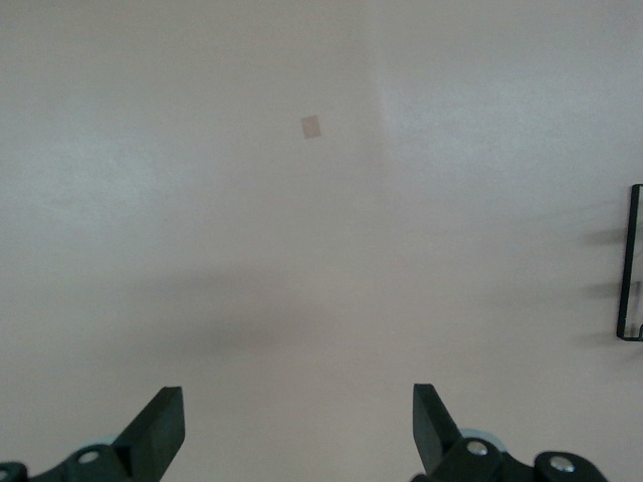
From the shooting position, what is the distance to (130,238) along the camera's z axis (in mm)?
574

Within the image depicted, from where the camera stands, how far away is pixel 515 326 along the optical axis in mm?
566

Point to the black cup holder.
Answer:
(633, 261)

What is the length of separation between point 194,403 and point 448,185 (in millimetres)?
505

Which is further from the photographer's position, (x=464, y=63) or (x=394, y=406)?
(x=394, y=406)

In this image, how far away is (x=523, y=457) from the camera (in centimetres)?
59.1

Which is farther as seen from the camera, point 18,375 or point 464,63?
point 18,375

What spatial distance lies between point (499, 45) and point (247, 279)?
1.560 ft

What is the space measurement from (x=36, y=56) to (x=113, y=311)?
1.246 feet

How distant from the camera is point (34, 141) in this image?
0.561 m

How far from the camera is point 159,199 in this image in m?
0.565

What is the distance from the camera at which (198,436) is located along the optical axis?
24.05 inches

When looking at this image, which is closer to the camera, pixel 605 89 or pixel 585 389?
pixel 605 89

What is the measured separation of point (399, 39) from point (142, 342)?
578 mm

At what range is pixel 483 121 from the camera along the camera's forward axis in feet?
1.743

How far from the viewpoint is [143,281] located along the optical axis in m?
0.582

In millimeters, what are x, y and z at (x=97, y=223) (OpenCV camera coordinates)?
(-336, -33, 573)

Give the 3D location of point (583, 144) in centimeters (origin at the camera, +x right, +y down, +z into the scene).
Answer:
(35.5, -13.9, 52.9)
